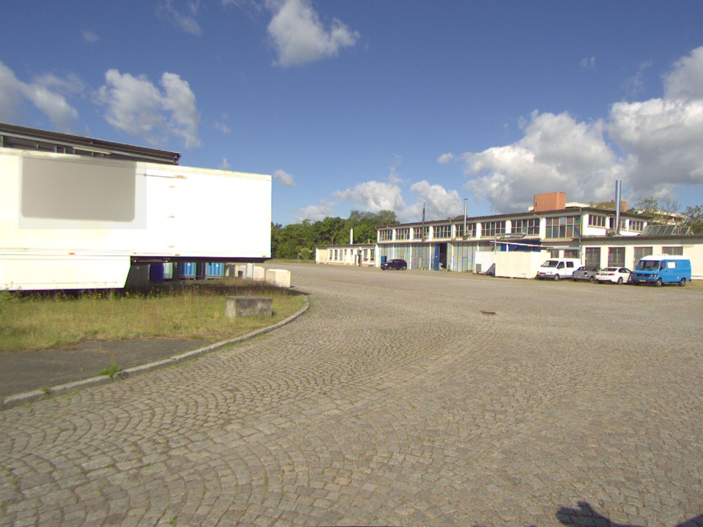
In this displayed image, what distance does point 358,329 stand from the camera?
9.37 m

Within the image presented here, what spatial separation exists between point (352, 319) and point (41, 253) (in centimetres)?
783

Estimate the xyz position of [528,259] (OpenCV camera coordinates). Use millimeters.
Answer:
(17632, -350, 42600)

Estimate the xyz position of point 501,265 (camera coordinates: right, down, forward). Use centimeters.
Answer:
(1593, 16, 4556)

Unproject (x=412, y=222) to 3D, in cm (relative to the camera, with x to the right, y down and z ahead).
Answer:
(1006, -641, 7097)

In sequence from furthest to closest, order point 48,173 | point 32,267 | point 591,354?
1. point 48,173
2. point 32,267
3. point 591,354

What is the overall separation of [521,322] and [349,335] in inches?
207

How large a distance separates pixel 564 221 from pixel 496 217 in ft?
31.4

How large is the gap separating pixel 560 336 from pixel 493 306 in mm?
6511

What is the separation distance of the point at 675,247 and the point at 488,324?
36950 mm

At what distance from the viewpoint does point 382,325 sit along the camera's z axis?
10.1 metres

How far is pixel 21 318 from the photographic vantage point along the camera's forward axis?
25.9 feet

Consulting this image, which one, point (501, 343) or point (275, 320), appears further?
point (275, 320)

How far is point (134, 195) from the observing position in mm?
11725

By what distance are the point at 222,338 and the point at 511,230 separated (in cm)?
5134

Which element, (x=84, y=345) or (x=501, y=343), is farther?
(x=501, y=343)

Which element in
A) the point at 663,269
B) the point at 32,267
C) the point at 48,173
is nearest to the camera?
the point at 32,267

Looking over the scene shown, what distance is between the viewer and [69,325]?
25.3ft

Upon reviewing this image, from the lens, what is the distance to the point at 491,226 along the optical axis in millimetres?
56309

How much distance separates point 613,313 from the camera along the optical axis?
12653 millimetres

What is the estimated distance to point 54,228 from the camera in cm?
1095

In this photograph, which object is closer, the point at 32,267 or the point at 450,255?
the point at 32,267

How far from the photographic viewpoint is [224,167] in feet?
41.8
